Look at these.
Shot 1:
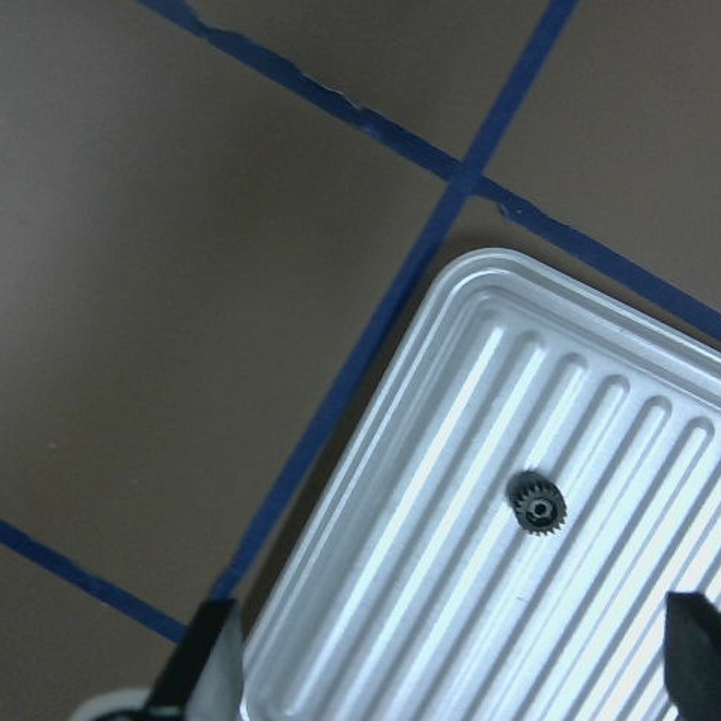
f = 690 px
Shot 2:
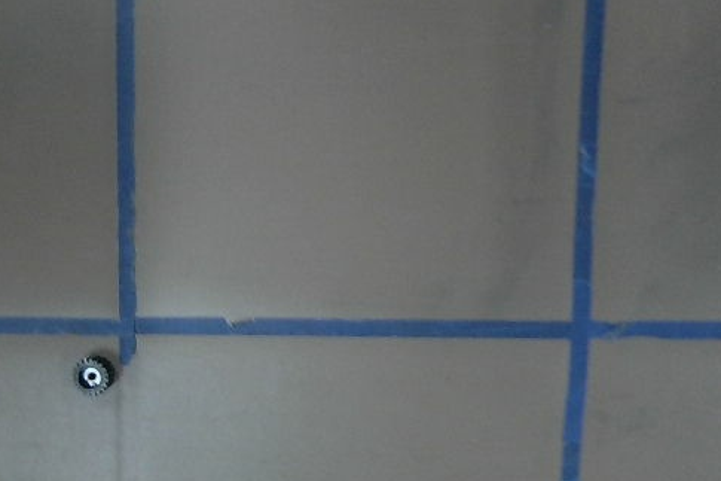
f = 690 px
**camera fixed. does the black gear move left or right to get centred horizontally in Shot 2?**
right

